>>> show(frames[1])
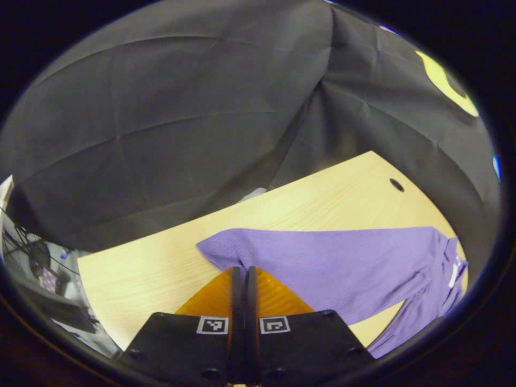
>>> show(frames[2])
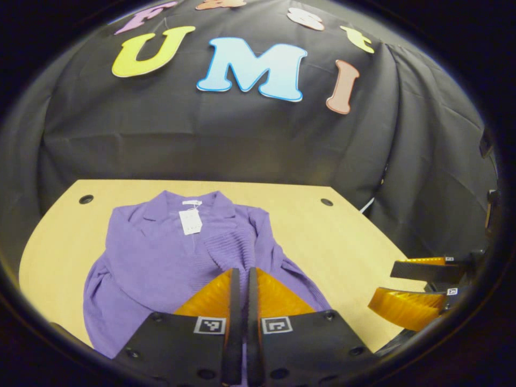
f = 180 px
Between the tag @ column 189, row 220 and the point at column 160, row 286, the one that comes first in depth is the point at column 160, row 286.
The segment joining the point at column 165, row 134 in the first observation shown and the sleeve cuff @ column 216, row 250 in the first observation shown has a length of 57.0 centimetres.
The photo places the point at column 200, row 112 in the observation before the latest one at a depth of 55.7 centimetres.
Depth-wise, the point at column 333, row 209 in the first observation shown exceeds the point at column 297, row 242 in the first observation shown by 6.4 centimetres.
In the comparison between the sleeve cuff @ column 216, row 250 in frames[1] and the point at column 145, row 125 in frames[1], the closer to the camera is the sleeve cuff @ column 216, row 250 in frames[1].
